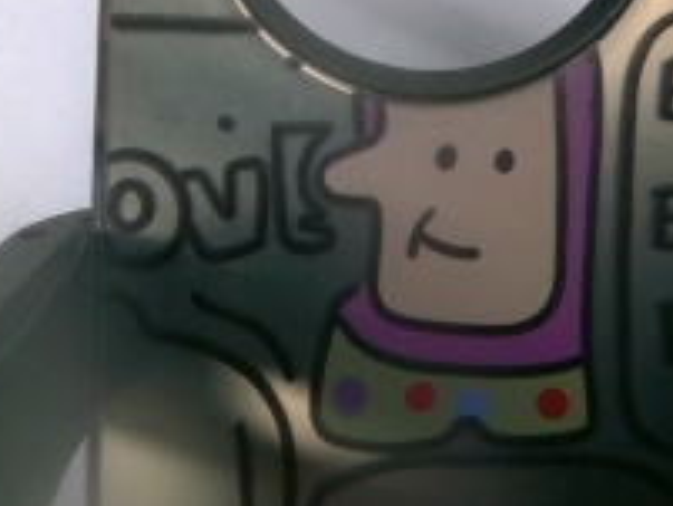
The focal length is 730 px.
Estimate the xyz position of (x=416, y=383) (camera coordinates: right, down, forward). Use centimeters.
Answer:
(0.8, 1.3, 7.6)

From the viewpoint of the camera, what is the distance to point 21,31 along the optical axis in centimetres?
15.6

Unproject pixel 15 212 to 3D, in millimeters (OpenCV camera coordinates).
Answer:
(-66, -8, 150)

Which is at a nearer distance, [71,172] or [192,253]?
[192,253]

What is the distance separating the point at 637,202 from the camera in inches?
2.93

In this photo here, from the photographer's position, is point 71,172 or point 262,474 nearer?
point 262,474

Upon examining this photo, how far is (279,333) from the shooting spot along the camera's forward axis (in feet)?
0.250

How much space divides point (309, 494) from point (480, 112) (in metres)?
0.043

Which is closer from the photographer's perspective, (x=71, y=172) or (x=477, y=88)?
(x=477, y=88)

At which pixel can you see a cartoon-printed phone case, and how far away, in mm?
(433, 303), 76 mm

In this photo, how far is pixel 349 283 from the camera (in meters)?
0.075

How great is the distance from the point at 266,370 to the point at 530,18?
4.19 inches

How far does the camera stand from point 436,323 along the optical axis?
76 mm

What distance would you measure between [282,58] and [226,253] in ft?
0.068

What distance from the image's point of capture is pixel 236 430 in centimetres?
7.8

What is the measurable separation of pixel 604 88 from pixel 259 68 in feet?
0.115

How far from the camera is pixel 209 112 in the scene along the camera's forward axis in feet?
0.242

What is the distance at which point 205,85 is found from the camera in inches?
2.89
